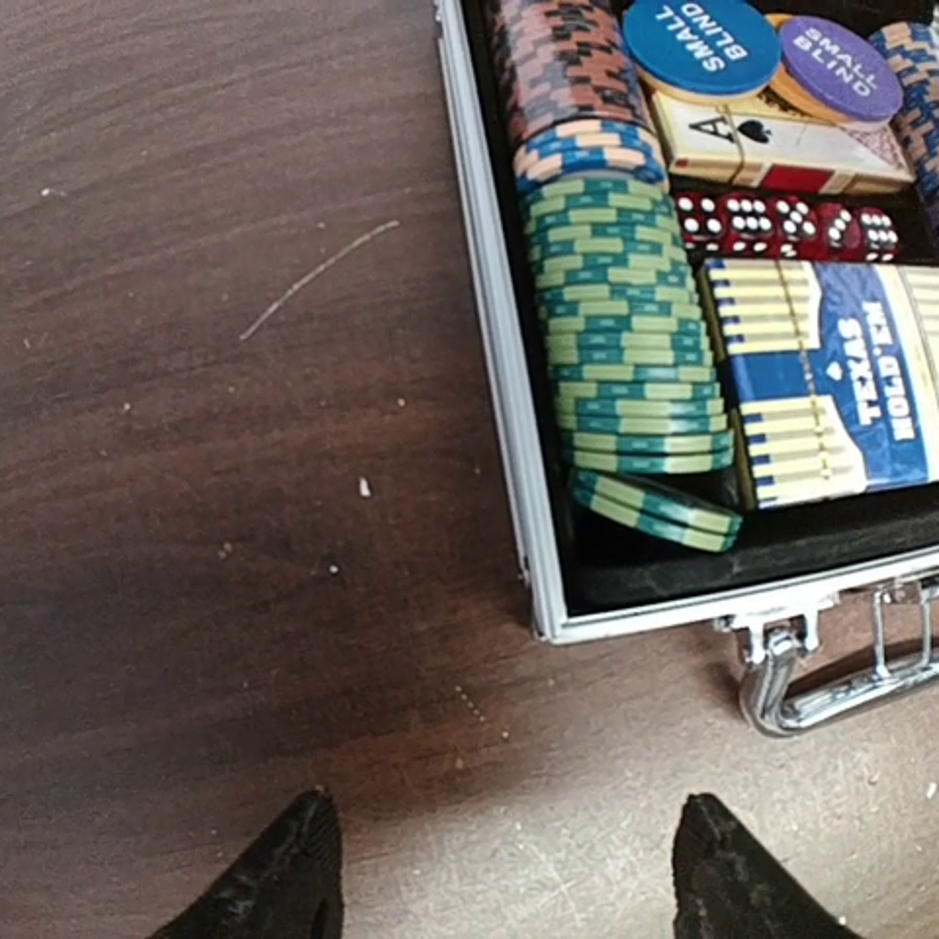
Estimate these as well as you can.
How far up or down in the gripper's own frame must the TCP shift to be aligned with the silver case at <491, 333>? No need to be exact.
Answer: Up 0.06 m.
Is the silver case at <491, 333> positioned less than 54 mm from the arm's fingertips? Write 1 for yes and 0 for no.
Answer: 0
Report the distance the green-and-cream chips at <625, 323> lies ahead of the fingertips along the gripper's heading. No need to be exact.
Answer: 0.07 m.
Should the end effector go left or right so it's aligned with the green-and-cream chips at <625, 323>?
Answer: Right.
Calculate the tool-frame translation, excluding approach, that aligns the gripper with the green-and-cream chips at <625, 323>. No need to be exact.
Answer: Right 0.02 m and up 0.06 m.
